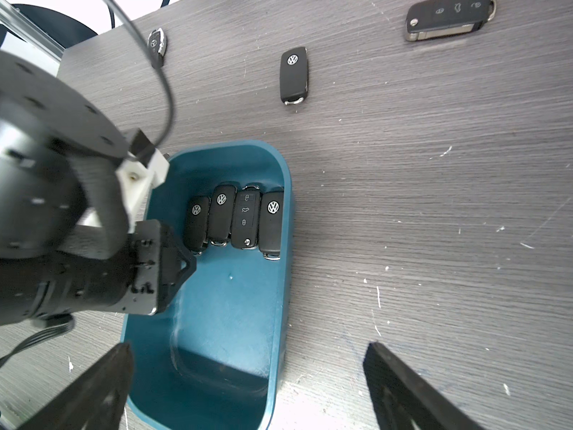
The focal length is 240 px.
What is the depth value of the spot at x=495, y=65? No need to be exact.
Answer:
about 0.25 metres
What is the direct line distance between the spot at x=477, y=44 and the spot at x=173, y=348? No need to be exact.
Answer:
about 0.43 metres
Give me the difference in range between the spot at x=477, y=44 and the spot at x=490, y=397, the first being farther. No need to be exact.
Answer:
about 0.06 metres
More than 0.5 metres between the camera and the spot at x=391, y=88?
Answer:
no
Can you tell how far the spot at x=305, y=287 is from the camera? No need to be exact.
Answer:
about 0.25 metres
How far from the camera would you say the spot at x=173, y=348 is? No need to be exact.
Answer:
about 0.27 metres
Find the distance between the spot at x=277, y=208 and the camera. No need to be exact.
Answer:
about 0.25 metres
